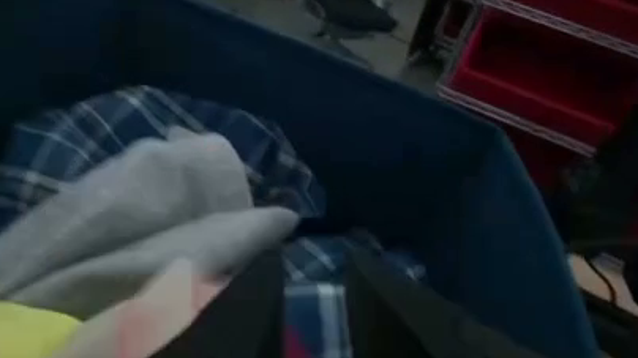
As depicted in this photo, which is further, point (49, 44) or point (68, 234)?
point (49, 44)

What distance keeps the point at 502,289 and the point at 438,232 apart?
0.079m

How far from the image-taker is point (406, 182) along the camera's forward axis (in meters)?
0.300

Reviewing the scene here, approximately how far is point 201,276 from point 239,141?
0.404 feet

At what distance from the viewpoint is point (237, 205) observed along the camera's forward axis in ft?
0.773

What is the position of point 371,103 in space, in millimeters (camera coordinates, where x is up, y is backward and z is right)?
(43, -293, 29)

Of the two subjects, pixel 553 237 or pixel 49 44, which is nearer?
pixel 553 237

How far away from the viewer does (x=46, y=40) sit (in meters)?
0.282

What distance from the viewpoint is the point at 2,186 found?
0.846 feet

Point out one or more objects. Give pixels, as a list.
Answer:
- pink garment [149,320]

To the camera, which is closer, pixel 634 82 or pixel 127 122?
pixel 127 122

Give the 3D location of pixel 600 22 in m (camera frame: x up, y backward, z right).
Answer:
(0.438, -1.511, 0.786)

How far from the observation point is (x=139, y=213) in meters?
0.215

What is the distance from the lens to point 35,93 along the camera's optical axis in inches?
11.21

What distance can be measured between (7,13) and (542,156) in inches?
66.16

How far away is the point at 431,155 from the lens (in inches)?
11.50

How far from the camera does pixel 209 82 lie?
316 millimetres
